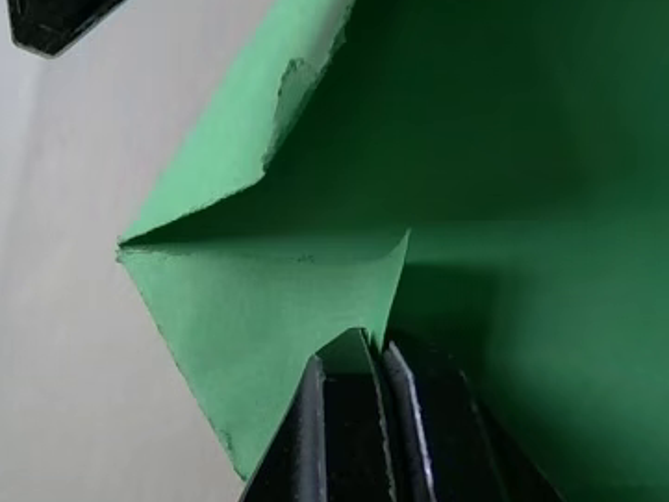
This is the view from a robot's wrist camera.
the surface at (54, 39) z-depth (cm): 9.2
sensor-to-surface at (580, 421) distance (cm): 8.7
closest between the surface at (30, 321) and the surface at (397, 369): surface at (397, 369)
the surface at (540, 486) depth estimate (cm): 6.7
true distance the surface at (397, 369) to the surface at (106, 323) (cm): 7.4
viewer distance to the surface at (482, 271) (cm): 9.8
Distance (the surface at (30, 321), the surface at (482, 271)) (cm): 9.6
